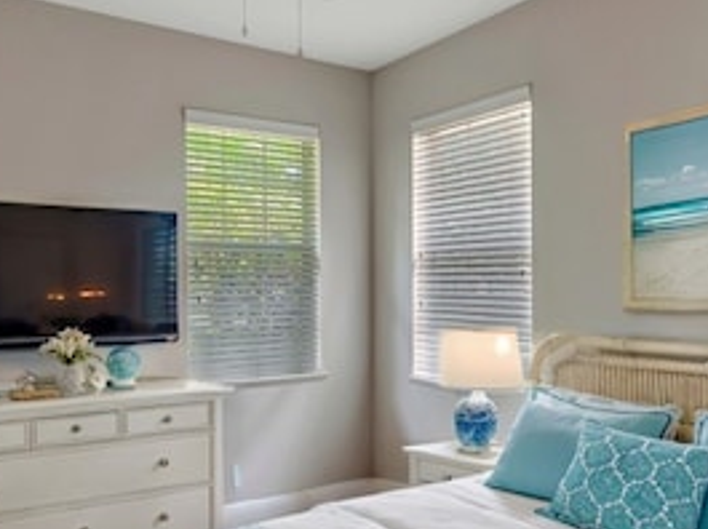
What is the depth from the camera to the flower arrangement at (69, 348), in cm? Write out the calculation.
Opposite edges: (39, 348), (98, 348)
True size across the line of sight ≈ 28.0 cm
Size in the image = 98 − 39 = 59 px
Focal length ≈ 730 px
Distance = focal length × true size / size in the image = 730 × 28.0 / 59 = 346.4 cm
